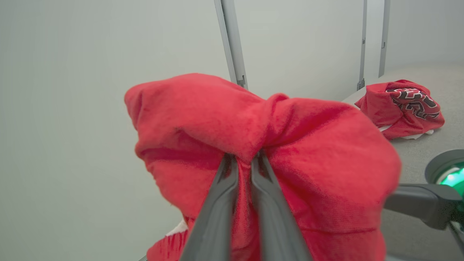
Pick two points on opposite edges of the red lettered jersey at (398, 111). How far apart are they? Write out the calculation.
Actual size ≈ 12.2 cm
Edges: (394, 81), (403, 138)
Size in pixels = sqrt((403 - 394)^2 + (138 - 81)^2) = 58 px
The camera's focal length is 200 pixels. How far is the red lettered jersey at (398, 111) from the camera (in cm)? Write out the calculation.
Depth = focal length * actual size / size in pixels = 200 * 12.2 / 58 = 42.1 cm
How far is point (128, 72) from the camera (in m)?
0.492
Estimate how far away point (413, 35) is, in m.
1.148
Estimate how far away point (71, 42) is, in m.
0.406
